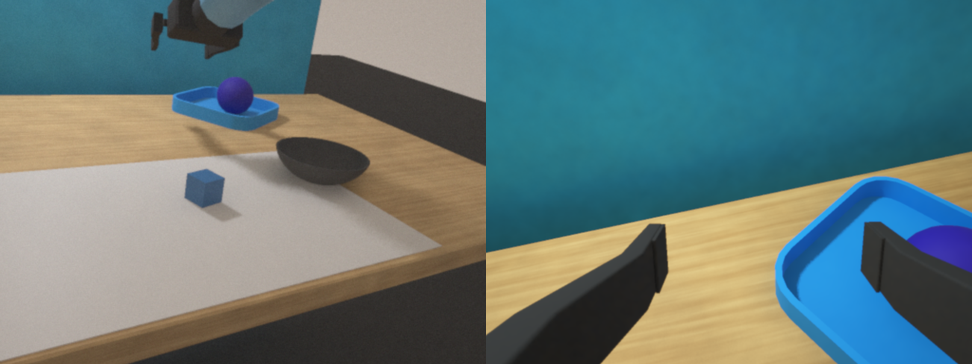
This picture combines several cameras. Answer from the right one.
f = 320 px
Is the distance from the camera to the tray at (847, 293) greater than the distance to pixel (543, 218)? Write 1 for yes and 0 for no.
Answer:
0
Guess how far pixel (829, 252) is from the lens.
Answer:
It's roughly 26.0 cm from the lens.
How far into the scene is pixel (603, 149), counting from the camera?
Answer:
I'd say 32.5 cm.
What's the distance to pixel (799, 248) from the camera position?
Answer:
25.4 cm.
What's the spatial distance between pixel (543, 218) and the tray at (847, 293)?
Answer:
Roughly 33.1 cm in a straight line.
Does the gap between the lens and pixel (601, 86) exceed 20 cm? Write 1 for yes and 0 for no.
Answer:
1
